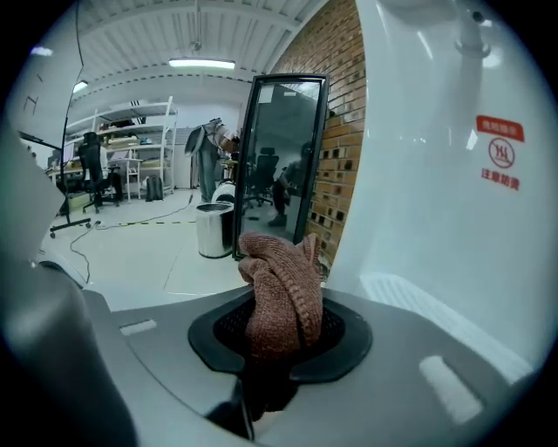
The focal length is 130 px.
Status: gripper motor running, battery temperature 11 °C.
I want to know how far the spot at pixel (236, 299) is from the camera. Round it. Write numbers in words.

seven centimetres

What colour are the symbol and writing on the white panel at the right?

Red

Measure how far the spot at pixel (343, 193) and the spot at pixel (236, 299) are from each other. Round it. Write numbers in words.

sixty-two centimetres

Please report the distance between the lens and the bunched cloth at pixel (281, 292). Round it. Write numbers in words.

seven centimetres

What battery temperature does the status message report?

The battery temperature is reported as 11 °C.

Measure the straight-line distance from the spot at pixel (280, 121) to the bunched cloth at pixel (281, 292). Round it. Write numbers in words.

sixty-eight centimetres

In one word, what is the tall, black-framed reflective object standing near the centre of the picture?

Mirror

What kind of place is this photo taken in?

It is an indoor workspace with a white floor, desks and storage racks.

